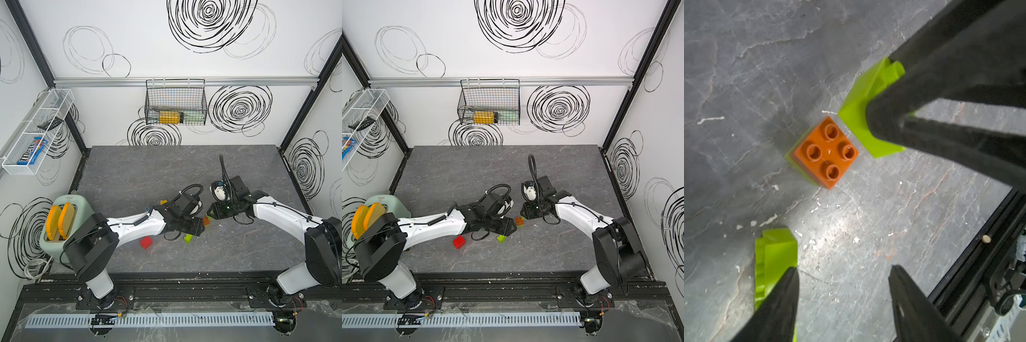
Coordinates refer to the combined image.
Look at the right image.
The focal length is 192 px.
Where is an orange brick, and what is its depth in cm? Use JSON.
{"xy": [826, 151], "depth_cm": 11.7}
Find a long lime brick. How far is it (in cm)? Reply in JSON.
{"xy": [776, 254], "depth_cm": 11.4}
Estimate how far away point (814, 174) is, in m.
0.12
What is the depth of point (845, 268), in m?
0.17
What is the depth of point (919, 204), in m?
0.21
